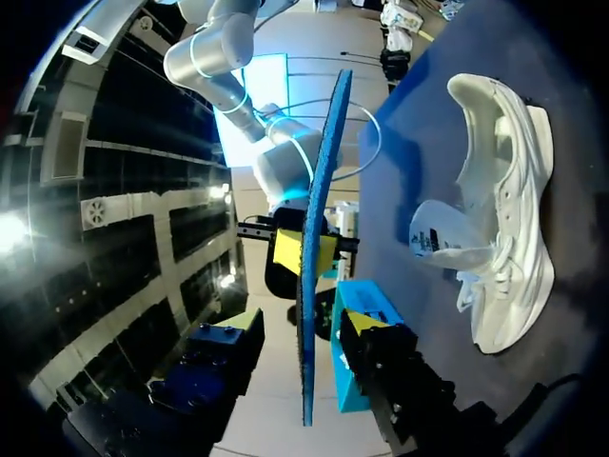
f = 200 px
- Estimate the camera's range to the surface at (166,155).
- 3.50 m
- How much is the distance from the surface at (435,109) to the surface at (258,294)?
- 3.06 m
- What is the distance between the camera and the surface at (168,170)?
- 3.68 m
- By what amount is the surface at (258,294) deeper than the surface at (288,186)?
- 2.57 m
